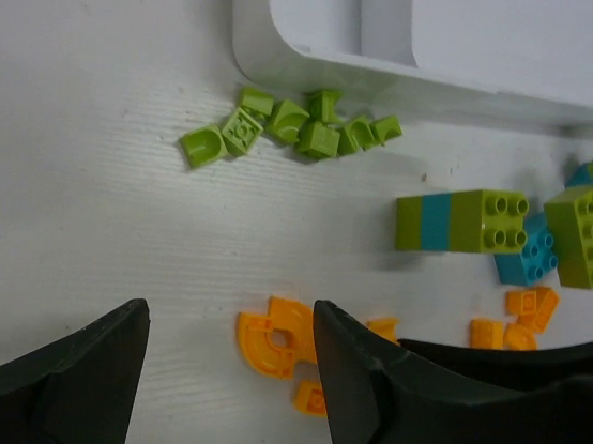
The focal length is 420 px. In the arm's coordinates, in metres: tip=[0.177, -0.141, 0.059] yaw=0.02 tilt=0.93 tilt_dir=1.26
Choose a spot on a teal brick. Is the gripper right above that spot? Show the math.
Teal brick: at (529, 257)
Spot straight below the gripper: (192, 292)
Offset right in the image ≈ 0.220 m
Offset up in the image ≈ 0.014 m
Image right, in the arm's axes = (cos(yaw), sin(yaw)) = (cos(0.02), sin(0.02)) = (1.000, 0.020)
Image up, in the arm's axes = (-sin(yaw), cos(yaw)) = (-0.020, 1.000)
Move = offset right · image right + offset up · image up = 0.220 · (1.000, 0.020) + 0.014 · (-0.020, 1.000) = (0.220, 0.018) m
Target = tip + move = (0.177, -0.141) + (0.220, 0.018) = (0.397, -0.123) m
Distance to move = √(0.220² + 0.018²) = 0.221 m
Lined up (within 0.02 m)? 0.221 ≥ 0.02, so no
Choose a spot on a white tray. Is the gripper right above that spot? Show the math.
White tray: at (336, 54)
Spot straight below the gripper: (192, 292)
Offset right in the image ≈ 0.052 m
Offset up in the image ≈ 0.104 m
Image right, in the arm's axes = (cos(yaw), sin(yaw)) = (cos(0.02), sin(0.02)) = (1.000, 0.020)
Image up, in the arm's axes = (-sin(yaw), cos(yaw)) = (-0.020, 1.000)
Move = offset right · image right + offset up · image up = 0.052 · (1.000, 0.020) + 0.104 · (-0.020, 1.000) = (0.050, 0.105) m
Target = tip + move = (0.177, -0.141) + (0.050, 0.105) = (0.227, -0.036) m
Distance to move = √(0.050² + 0.105²) = 0.116 m
Lined up (within 0.02 m)? 0.116 ≥ 0.02, so no
